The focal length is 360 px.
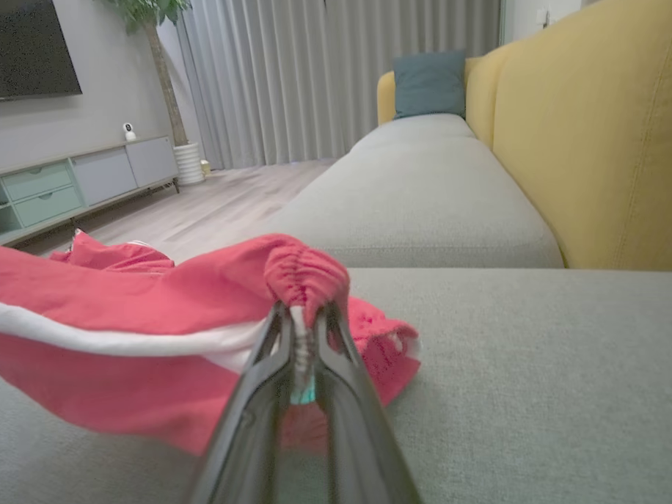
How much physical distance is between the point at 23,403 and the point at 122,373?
0.237 m

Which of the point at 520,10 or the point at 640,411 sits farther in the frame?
the point at 520,10

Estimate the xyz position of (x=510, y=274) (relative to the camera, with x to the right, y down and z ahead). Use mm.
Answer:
(181, 24, 394)

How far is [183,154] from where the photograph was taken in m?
3.288

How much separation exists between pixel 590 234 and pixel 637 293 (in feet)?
0.764

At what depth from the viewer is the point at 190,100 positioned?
12.516ft

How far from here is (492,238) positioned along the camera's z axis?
58.3 centimetres

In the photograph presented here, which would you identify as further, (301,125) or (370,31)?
(301,125)

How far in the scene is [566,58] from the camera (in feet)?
2.213

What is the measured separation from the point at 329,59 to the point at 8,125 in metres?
2.634

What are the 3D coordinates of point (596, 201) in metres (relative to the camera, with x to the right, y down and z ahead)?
(0.352, -0.068, 0.523)

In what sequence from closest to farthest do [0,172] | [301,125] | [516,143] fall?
[516,143] < [0,172] < [301,125]

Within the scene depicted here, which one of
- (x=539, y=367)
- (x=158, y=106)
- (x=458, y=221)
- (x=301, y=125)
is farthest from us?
(x=301, y=125)

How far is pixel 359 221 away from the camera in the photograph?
66.8cm

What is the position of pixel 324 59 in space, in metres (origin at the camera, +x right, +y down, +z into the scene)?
(-0.115, -1.801, 3.527)

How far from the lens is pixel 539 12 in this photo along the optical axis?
6.725 ft

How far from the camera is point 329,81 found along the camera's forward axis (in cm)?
358.7

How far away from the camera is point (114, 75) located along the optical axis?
2.872 meters

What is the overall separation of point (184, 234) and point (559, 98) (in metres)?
1.788

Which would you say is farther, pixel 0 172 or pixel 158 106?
pixel 158 106

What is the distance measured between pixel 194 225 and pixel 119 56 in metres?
1.906

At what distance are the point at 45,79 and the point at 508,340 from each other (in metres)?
3.057

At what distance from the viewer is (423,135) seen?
1.587m
